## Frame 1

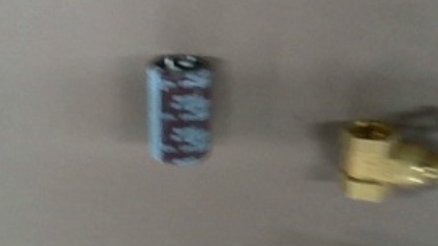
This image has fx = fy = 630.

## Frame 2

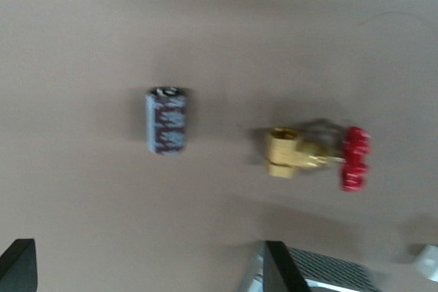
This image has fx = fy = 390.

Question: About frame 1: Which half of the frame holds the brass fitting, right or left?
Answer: right

